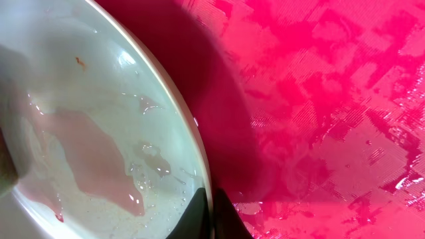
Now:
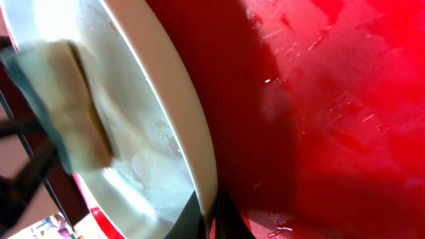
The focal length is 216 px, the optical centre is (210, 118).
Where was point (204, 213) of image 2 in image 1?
on the gripper
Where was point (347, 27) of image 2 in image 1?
[238, 19]
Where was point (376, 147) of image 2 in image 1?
[272, 93]
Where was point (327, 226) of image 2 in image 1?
[260, 167]
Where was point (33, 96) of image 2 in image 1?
out of view
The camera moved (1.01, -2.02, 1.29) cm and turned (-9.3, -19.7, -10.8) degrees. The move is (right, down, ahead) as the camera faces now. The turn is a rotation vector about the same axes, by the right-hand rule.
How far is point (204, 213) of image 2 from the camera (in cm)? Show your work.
Same point in image 1: it moves with the camera, so can't triangulate
Depth by eye ≈ 7.1 cm
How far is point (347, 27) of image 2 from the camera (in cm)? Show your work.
Same point in image 1: (238, 19)
Lens distortion: small
Without the rotation = (238, 19) rotated by (9.3, 19.7, 10.8) degrees = (356, -28)
Disparity in y = -28 − 27 = -55 px
Pixels from centre = -28 − 118 = -146 px
Depth = (focal length × move down − pixels from centre × move ahead) ÷ disparity = (216 × (-2.02) − (-146) × 1.29) ÷ (-55) = (-436.32 − (-188.34)) ÷ (-55) = -247.98 ÷ (-55) = 4.5 cm
